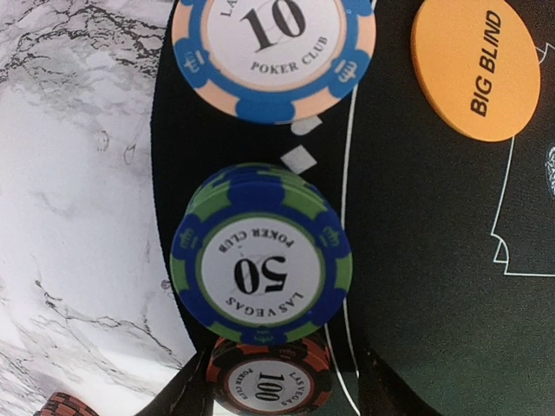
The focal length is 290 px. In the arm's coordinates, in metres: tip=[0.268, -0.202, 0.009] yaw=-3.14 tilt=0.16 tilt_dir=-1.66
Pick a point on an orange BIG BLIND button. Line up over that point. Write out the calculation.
Orange BIG BLIND button: pixel (474, 56)
Where the gripper would land: (285, 366)
Gap right in the picture: about 0.056 m
Gap up in the picture: about 0.101 m
Picture right, in the arm's axes = (cos(yaw), sin(yaw)) = (cos(-3.14), sin(-3.14)) = (-1.000, -0.002)
Picture up, in the arm's axes = (-sin(yaw), cos(yaw)) = (0.002, -1.000)
Move = gap right * picture right + gap up * picture up = 0.056 * (-1.000, -0.002) + 0.101 * (0.002, -1.000) = (-0.056, -0.101) m
New position = tip + move = (0.268, -0.202) + (-0.056, -0.101) = (0.212, -0.303) m
Distance to move = sqrt((-0.056)^2 + (-0.101)^2) = 0.115 m
Lined up to begin with (within 0.02 m)? 0.115 >= 0.02, so no
